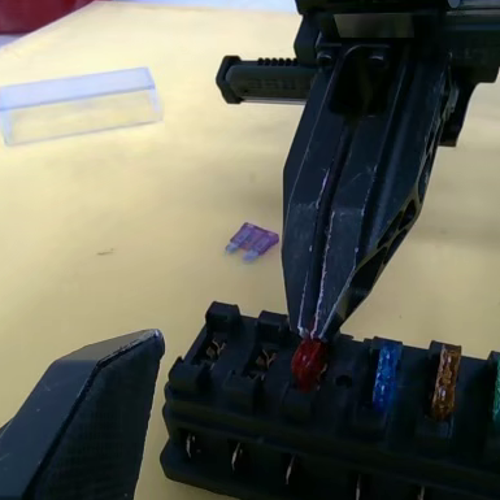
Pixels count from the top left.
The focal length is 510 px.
Q: How long does the red fuse measure from end to end?
A: 1.3 cm
Q: What depth does the camera see the red fuse at?
A: 12.6 cm
